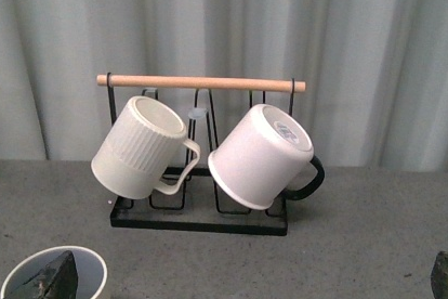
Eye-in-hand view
Prompt: Direction check: does moving the smooth white mug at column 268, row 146 to the wooden bar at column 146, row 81 mean going left or right in the image?
Response: left

Prompt: Hey, quick question: would the smooth white mug be too wide for the gripper if the fingers open to 5 cm? (Y/N)
Response: Y.

Prompt: Does the cup appear to the left or to the right of the smooth white mug in the frame?
Response: left

